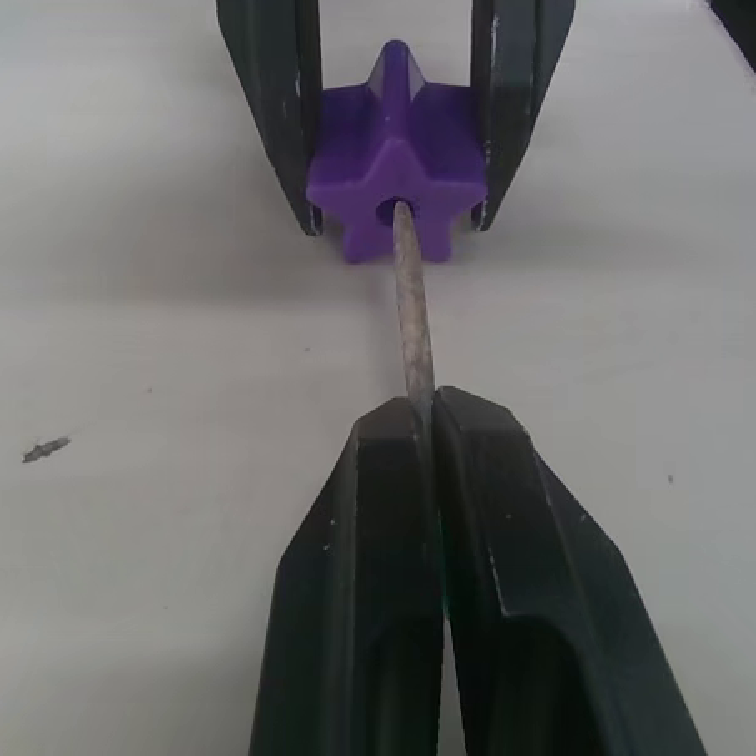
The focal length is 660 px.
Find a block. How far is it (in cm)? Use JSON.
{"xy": [397, 155], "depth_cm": 10.6}
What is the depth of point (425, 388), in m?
0.104
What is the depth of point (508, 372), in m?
0.115
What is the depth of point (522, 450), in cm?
7.5
